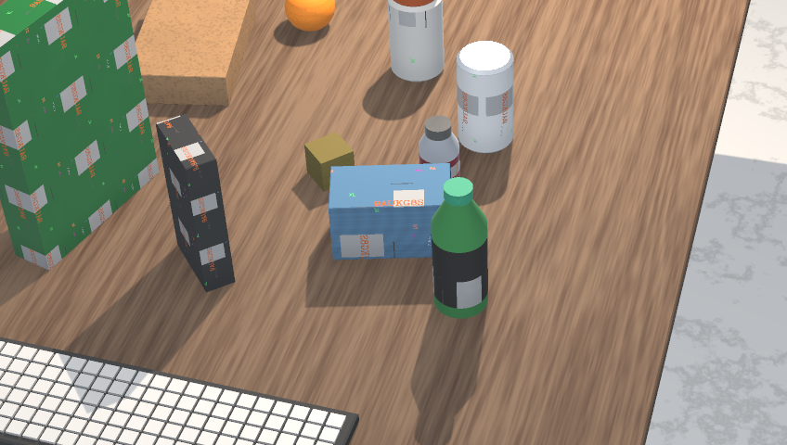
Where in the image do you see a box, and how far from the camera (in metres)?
[384, 209], 1.744 metres

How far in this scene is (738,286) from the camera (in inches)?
102.01

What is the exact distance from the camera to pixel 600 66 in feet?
6.70

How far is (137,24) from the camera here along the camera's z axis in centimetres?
215.8

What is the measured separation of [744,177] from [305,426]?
4.632 feet

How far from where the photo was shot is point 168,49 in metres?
2.03

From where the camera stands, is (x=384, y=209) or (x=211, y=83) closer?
(x=384, y=209)

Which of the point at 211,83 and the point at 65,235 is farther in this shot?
the point at 211,83

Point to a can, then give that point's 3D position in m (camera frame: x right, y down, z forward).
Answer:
(484, 96), at (0.105, -0.145, 1.861)

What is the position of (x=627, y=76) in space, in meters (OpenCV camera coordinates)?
(0.293, -0.183, 2.023)

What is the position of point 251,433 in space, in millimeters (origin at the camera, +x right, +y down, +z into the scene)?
(-140, 207, 1589)

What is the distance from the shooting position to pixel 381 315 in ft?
5.67

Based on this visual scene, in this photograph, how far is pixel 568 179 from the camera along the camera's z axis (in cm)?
188.0

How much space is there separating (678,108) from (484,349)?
18.44 inches

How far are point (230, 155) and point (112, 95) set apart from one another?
19.7cm

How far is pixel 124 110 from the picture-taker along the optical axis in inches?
71.79

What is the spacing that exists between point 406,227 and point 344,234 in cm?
6.9

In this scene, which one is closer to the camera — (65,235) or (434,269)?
(434,269)

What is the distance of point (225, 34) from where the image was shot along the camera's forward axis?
6.734 ft
